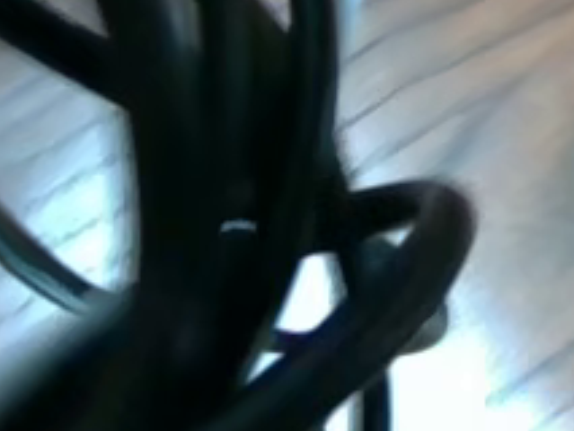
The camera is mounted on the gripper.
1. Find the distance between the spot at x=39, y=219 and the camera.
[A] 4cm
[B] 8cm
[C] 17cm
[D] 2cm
C
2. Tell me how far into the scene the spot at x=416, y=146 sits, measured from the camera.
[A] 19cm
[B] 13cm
A
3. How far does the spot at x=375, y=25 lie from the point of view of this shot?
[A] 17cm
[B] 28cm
A
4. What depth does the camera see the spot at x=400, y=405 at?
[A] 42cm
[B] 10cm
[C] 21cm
C
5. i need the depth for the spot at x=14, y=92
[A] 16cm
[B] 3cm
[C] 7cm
A
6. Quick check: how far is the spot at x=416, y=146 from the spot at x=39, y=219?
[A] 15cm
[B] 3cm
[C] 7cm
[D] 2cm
C
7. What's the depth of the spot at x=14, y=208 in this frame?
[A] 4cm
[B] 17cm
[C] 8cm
B
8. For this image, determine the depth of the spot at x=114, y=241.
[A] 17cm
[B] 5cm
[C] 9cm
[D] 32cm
A
